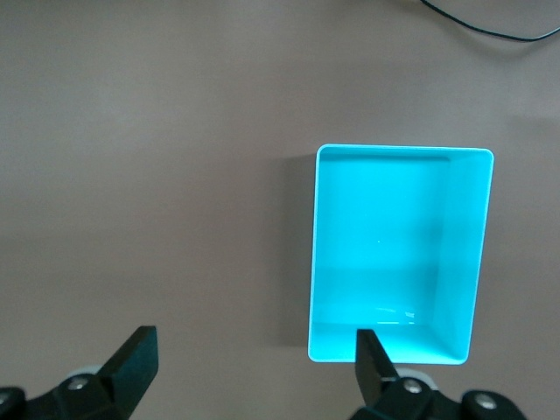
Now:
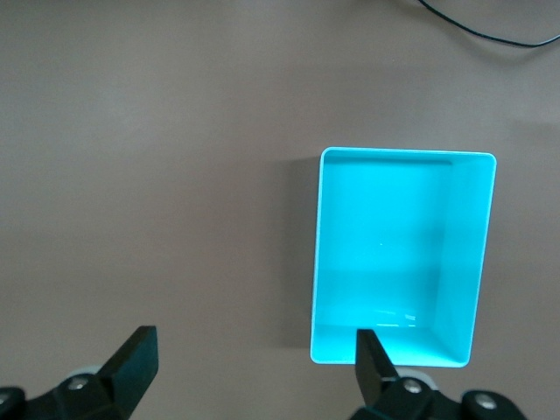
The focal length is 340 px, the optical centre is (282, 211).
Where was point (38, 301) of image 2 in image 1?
[35, 302]
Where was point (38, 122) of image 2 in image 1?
[32, 122]
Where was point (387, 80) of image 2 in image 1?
[383, 76]
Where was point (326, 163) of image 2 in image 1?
[322, 160]
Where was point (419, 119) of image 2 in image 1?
[416, 115]
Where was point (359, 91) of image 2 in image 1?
[355, 87]
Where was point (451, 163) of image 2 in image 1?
[449, 159]
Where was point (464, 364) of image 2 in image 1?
[462, 361]
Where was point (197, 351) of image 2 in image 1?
[195, 350]
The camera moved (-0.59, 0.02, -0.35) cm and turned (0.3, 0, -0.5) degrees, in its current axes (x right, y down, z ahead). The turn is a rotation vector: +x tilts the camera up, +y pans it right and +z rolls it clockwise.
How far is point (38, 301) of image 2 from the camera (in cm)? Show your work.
Match in image 1: (35, 302)
Lens distortion: small
Without the rotation = (35, 302) rotated by (-0.3, 0, 0.5) degrees = (34, 302)
Parallax in x = 34 - 38 = -4 px, too small to triangulate
Depth by eye: about 59.9 cm
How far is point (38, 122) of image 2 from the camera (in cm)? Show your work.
Match in image 1: (32, 122)
Lens distortion: small
Without the rotation = (32, 122) rotated by (-0.3, 0, 0.5) degrees = (33, 122)
Parallax in x = 33 - 38 = -5 px, too small to triangulate
Depth by eye: about 55.1 cm
